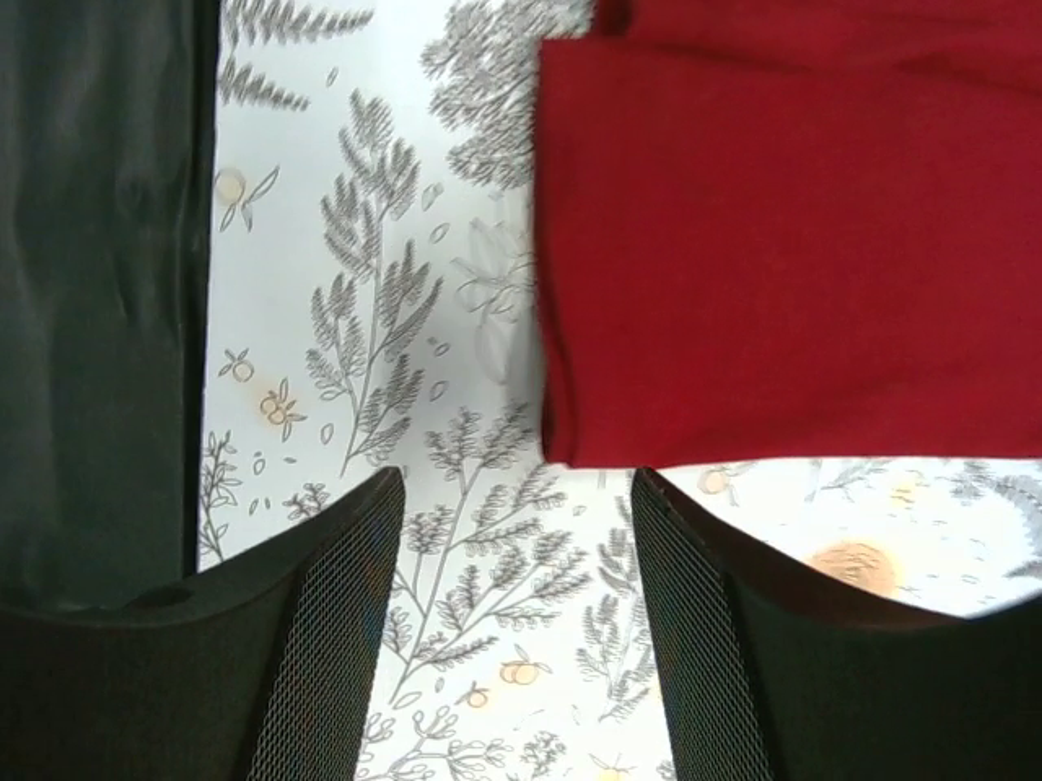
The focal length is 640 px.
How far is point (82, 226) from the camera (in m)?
0.171
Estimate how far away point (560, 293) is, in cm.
18.7
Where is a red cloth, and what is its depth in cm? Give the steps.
Location: (790, 259)
Endpoints: (788, 62), (788, 454)
Apparent span = 454 - 62 = 392 px
Real span ~ 12.1 cm
Depth = focal length * real span / apparent span = 640 * 12.1 / 392 = 19.8 cm
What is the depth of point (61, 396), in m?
0.183
